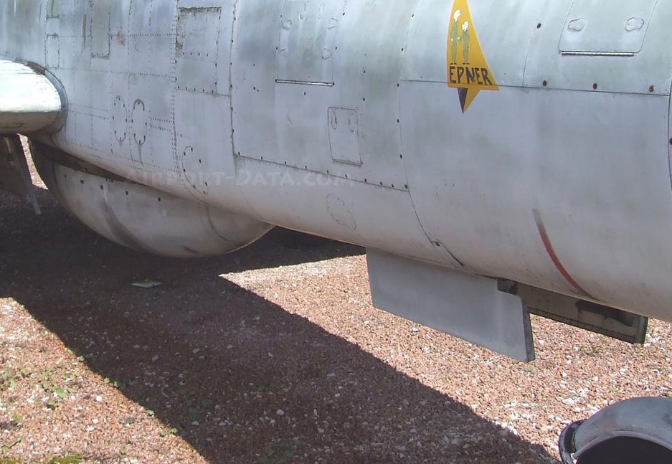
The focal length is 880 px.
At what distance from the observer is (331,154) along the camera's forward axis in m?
3.17

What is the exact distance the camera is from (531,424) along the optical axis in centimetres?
447

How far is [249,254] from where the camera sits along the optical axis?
728 cm

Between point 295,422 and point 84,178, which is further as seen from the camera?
point 84,178

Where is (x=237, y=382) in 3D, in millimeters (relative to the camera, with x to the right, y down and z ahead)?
(-542, 810, 4762)

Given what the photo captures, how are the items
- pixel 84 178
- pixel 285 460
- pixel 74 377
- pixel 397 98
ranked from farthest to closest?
pixel 84 178 → pixel 74 377 → pixel 285 460 → pixel 397 98

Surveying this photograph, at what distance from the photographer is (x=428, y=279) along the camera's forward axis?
10.8 ft

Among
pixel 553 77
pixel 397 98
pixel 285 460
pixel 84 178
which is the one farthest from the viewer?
pixel 84 178

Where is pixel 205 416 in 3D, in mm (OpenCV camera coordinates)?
(-653, 910, 4361)

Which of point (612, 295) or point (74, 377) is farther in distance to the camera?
point (74, 377)

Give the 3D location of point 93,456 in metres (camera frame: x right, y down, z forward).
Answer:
(-1.09, 1.01, 3.91)

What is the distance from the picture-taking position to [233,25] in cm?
361

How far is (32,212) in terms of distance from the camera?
8.25m

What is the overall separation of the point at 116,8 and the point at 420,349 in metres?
2.64

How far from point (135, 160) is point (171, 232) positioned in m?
0.69

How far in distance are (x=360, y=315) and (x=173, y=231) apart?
1.50m

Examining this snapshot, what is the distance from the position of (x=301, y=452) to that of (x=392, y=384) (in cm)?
91

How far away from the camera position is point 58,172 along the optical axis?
5.87 meters

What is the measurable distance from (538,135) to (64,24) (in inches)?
140

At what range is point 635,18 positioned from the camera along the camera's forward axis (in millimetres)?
2269

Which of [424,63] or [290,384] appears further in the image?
[290,384]

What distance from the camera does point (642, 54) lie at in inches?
87.9

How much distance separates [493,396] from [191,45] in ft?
7.89
